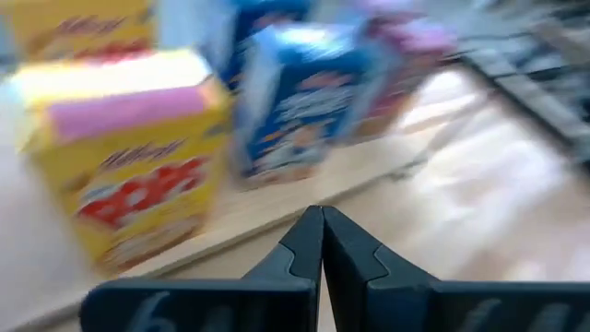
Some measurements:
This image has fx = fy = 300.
Pixel (298, 238): more than 0.1 meters from the lens or not? no
Is pixel (477, 107) in front of pixel (448, 190), as seen from the camera? no
Out of pixel (240, 270) and pixel (179, 225), which one is the farther away? pixel (240, 270)
